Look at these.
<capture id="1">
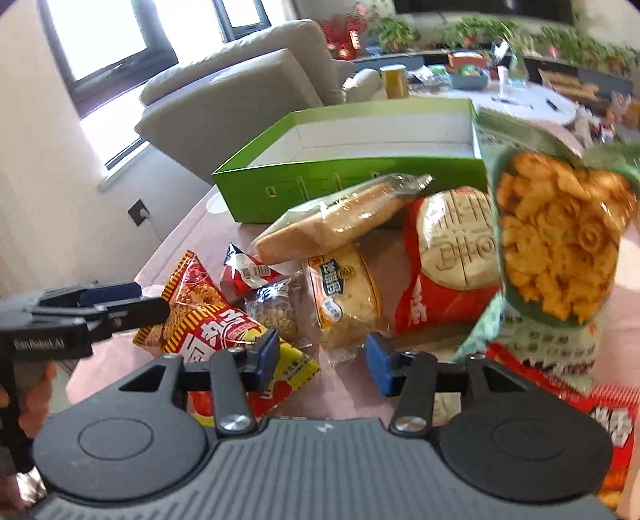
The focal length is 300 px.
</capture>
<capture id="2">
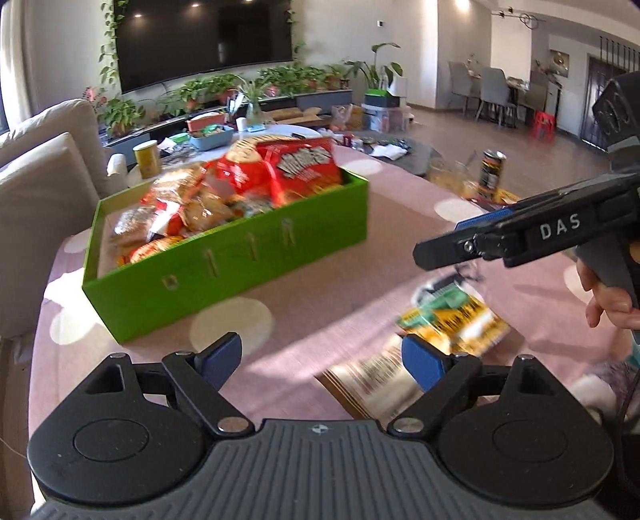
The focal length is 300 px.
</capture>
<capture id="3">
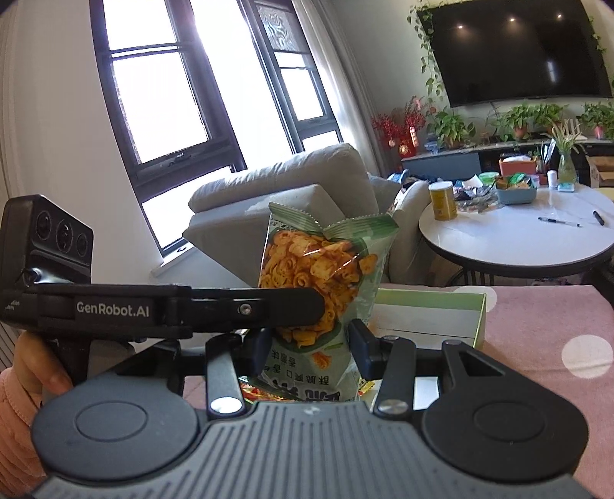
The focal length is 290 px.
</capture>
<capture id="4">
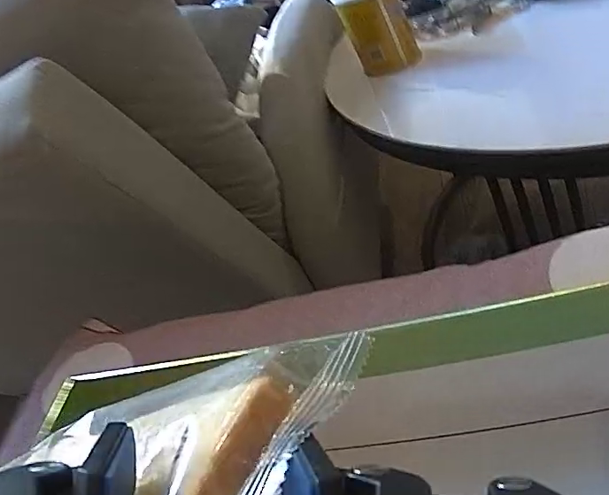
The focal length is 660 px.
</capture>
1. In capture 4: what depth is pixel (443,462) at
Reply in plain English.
Roughly 0.246 m.
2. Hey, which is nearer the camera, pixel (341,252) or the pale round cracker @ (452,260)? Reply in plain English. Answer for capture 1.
The pale round cracker @ (452,260) is closer.
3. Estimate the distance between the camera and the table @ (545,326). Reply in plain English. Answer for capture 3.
It's about 0.237 m away.
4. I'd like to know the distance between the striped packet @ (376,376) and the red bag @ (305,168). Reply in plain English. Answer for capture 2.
That's roughly 0.203 m.
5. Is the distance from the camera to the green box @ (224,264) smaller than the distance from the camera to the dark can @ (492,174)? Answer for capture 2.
yes
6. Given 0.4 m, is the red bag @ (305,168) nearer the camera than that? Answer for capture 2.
yes
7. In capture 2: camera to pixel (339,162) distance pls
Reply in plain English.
The depth is 0.499 m.
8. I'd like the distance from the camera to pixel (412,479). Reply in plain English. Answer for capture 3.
Estimated at 0.035 m.
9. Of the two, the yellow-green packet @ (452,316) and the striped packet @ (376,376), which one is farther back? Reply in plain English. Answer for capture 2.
The yellow-green packet sits farther back.
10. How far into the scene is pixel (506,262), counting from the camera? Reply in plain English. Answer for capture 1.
That's 0.101 m.
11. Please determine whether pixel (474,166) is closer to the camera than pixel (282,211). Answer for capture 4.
yes
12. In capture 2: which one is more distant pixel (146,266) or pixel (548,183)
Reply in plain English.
That would be pixel (548,183).
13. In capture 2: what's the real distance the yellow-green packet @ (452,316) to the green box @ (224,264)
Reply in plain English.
Around 0.183 m.
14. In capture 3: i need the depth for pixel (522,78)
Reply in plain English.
Depth: 1.361 m.
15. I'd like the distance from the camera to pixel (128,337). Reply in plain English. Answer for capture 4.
About 0.405 m.
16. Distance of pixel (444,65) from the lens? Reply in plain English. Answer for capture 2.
Around 3.208 m.
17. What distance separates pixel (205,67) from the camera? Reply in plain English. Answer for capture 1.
The camera is 0.564 m from pixel (205,67).
